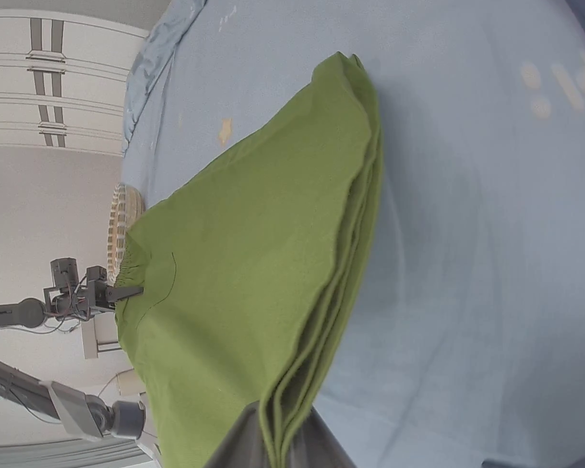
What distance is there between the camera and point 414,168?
0.420ft

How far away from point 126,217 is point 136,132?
0.69m

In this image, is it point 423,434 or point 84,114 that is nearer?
point 423,434

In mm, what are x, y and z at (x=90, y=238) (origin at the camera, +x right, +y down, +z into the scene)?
(-2260, -29, 2290)

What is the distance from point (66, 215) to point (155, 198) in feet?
8.42

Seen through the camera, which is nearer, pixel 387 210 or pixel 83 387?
pixel 387 210

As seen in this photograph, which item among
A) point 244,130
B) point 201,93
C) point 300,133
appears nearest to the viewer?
point 300,133

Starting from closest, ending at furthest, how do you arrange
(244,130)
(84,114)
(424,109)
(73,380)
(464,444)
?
(464,444) → (424,109) → (244,130) → (84,114) → (73,380)

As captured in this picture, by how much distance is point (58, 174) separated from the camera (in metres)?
1.85

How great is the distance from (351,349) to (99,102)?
2.12m

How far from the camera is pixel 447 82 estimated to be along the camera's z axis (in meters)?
0.12

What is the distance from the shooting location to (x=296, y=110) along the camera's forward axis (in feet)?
0.53

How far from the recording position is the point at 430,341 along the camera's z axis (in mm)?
109

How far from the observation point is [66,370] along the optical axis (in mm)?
2081

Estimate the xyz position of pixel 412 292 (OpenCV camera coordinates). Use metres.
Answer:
(0.063, 0.028, 0.120)

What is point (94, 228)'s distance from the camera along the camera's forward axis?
2.29m

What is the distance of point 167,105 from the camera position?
54.0 centimetres

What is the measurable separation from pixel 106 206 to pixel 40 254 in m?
0.94

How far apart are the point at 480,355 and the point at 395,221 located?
0.262ft

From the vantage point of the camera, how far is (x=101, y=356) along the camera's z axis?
2.46 m

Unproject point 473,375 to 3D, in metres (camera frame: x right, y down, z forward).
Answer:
(0.087, 0.062, 0.090)

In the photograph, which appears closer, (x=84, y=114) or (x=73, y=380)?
(x=84, y=114)

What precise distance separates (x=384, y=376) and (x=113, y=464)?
3757 millimetres
